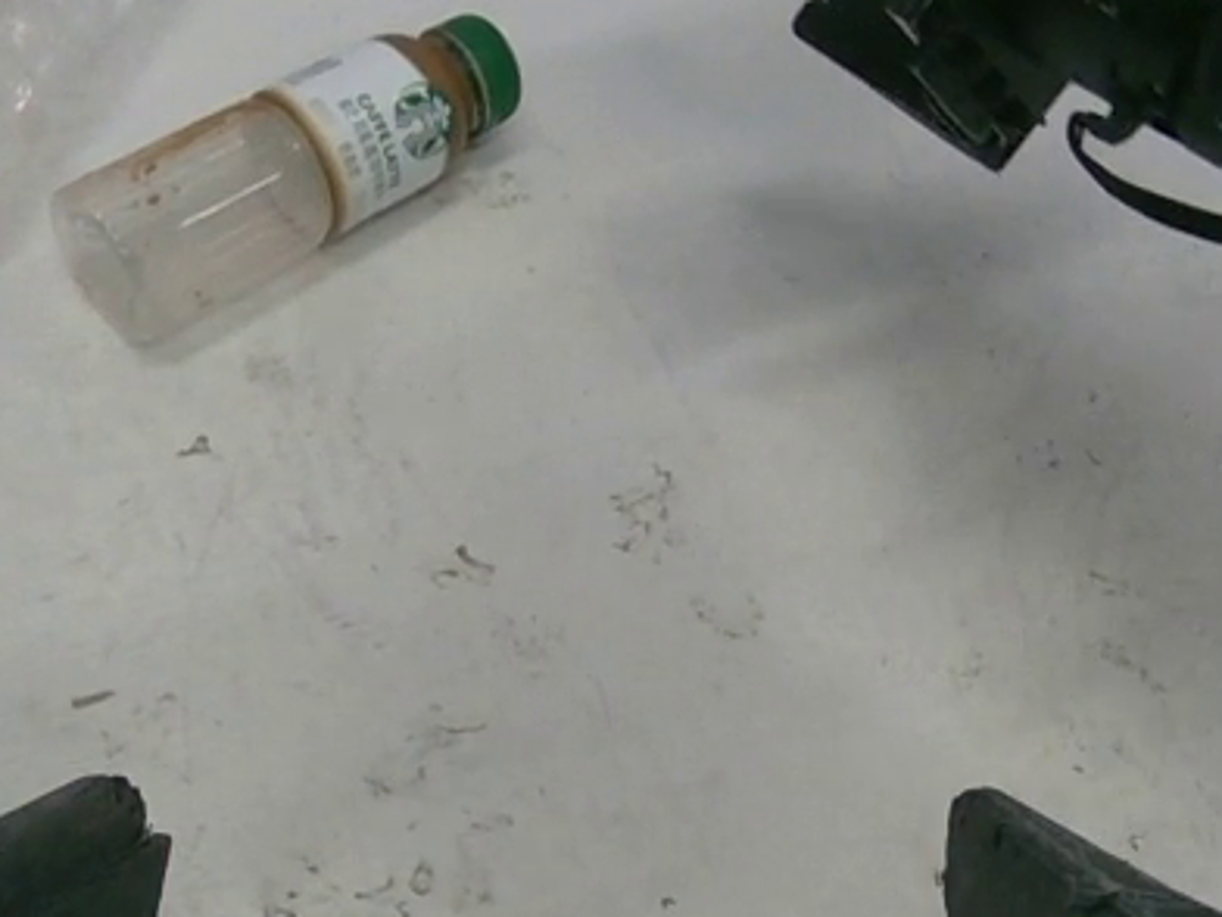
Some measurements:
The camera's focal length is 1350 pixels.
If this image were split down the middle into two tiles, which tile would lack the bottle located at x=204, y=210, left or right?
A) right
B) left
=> A
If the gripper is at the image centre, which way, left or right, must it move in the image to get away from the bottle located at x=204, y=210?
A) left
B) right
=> B
